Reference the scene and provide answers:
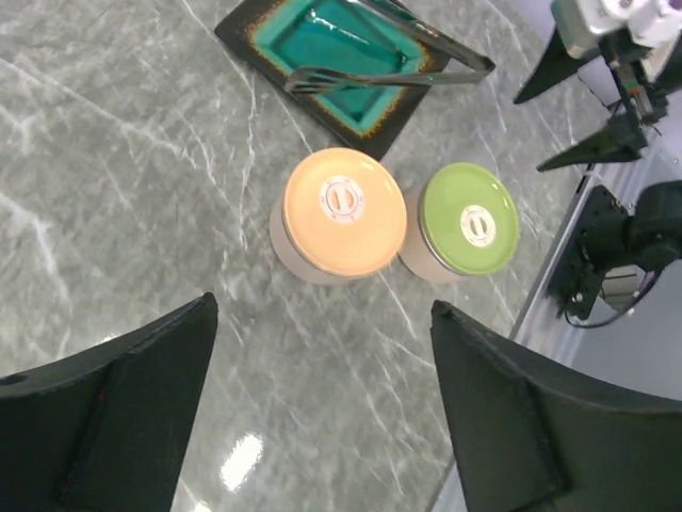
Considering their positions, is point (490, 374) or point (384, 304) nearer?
point (490, 374)

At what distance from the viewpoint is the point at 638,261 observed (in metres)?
0.48

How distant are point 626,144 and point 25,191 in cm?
45.4

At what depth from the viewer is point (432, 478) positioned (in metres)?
0.42

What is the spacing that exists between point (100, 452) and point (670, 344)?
748 millimetres

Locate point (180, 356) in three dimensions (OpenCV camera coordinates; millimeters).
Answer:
(-44, 27, 115)

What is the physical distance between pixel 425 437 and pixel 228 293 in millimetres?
249

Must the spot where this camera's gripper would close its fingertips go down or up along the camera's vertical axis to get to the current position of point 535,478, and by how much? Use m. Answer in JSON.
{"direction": "down", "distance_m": 0.019}

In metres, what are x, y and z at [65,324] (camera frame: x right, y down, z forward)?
(-0.219, 0.053, 0.330)

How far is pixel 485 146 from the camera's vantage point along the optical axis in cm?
53.6

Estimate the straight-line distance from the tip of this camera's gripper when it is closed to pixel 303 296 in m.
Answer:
0.26

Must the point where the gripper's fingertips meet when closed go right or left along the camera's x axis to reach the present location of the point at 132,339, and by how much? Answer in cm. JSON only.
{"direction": "left", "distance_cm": 4.5}

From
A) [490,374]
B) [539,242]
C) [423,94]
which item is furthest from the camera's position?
[539,242]

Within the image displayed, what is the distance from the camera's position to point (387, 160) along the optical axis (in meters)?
0.47

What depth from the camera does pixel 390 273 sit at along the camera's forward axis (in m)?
0.45

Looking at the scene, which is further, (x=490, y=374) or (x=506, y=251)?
(x=506, y=251)

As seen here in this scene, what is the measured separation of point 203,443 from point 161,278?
145 millimetres

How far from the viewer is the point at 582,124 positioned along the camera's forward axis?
62.0 centimetres

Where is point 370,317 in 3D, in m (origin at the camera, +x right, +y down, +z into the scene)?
(0.032, 0.060, 0.430)

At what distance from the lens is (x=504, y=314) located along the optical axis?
49.7 cm

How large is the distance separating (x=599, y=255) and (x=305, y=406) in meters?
0.42

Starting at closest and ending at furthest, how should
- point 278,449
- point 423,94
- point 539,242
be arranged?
1. point 278,449
2. point 423,94
3. point 539,242

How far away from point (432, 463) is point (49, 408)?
43.1cm

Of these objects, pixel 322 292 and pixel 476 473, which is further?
pixel 322 292

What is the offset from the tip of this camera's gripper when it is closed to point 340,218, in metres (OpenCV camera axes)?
(0.007, -0.053, 0.213)

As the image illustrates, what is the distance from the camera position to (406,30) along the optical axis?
1.637 feet

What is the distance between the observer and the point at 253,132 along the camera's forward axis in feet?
1.37
